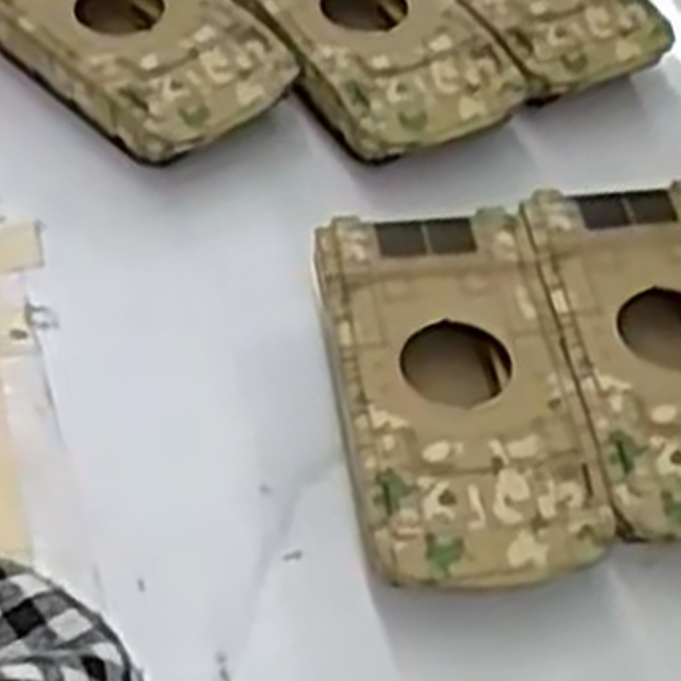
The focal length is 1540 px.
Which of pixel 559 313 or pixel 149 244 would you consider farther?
pixel 149 244

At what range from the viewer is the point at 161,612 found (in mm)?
323

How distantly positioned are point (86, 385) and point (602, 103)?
6.54 inches

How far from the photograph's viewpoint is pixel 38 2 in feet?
1.36

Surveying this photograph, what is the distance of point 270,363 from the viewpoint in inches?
14.26

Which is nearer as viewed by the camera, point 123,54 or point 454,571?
point 454,571

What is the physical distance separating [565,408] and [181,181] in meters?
0.13

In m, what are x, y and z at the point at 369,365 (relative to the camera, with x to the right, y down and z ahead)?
(0.006, 0.005, 0.336)

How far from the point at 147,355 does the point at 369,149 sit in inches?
3.22

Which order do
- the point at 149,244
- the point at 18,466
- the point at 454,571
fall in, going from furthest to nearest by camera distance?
the point at 149,244 > the point at 18,466 > the point at 454,571

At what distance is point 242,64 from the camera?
0.40m

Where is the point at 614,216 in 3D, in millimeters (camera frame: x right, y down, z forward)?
(66, -30, 370)

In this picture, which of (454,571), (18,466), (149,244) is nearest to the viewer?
(454,571)

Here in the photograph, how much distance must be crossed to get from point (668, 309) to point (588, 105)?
0.09 meters

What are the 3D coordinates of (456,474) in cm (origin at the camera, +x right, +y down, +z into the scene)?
(2.4, 2.7, 31.8)

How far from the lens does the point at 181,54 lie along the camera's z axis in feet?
1.32

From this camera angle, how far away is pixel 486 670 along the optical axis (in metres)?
0.31

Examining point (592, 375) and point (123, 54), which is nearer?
point (592, 375)

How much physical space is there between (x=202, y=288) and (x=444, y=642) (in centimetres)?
11.3

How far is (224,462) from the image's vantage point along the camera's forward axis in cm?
34.3

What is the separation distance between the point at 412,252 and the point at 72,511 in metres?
0.10

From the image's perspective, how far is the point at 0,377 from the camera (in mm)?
362

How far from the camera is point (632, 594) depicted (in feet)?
1.04
